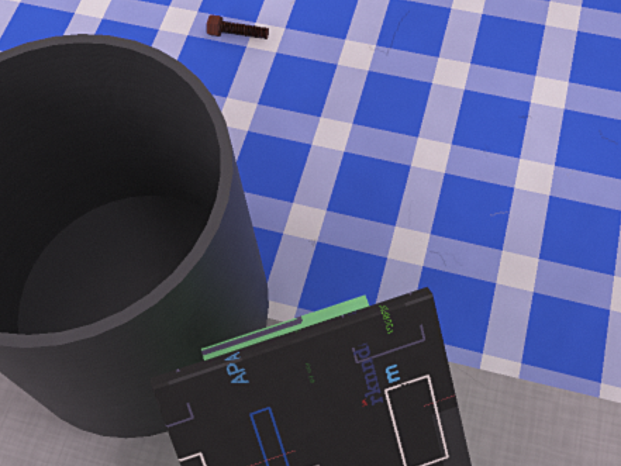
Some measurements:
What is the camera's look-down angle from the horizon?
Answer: 65°.
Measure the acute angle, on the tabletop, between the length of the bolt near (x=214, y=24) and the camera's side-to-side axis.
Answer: 13°.
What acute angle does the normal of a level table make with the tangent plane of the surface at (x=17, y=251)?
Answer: 0°.
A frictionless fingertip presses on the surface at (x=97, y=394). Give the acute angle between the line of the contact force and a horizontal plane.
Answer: 0°.
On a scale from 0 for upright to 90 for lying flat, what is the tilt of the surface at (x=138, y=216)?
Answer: 90°.
